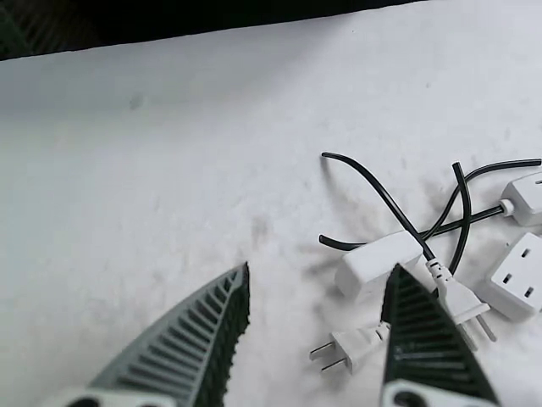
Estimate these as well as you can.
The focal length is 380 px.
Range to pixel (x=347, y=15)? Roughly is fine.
35 centimetres

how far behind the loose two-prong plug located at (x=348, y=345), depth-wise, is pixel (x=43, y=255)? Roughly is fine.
5 centimetres

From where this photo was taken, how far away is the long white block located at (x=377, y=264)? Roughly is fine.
19 centimetres

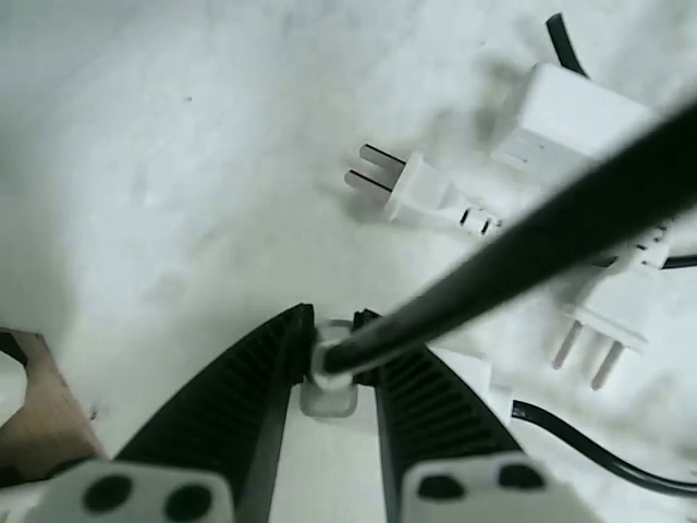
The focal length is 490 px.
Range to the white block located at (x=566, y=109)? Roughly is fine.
13 centimetres

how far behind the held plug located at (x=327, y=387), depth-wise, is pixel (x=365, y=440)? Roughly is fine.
3 centimetres

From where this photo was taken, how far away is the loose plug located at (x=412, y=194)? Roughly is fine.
15 centimetres

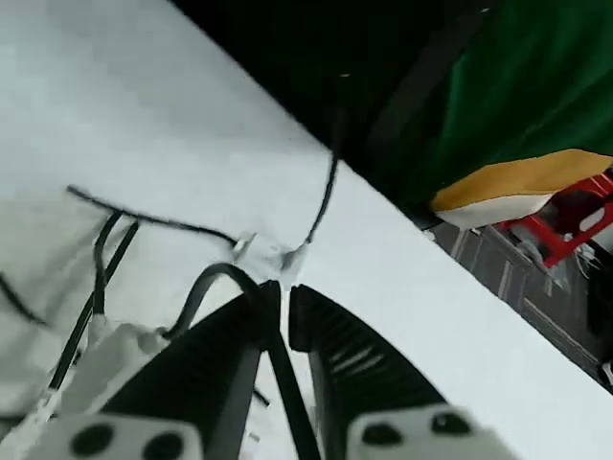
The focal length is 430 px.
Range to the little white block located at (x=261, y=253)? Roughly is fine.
34 centimetres

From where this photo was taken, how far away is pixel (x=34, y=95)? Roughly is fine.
35 centimetres

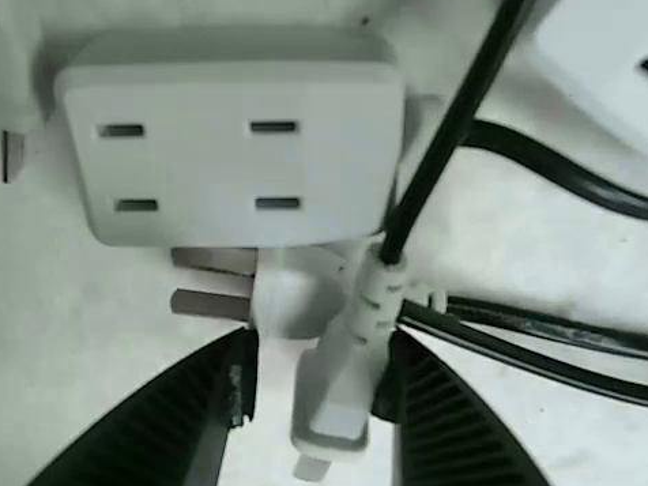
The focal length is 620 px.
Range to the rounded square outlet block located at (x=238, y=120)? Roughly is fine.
9 centimetres

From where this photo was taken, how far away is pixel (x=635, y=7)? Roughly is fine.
8 centimetres

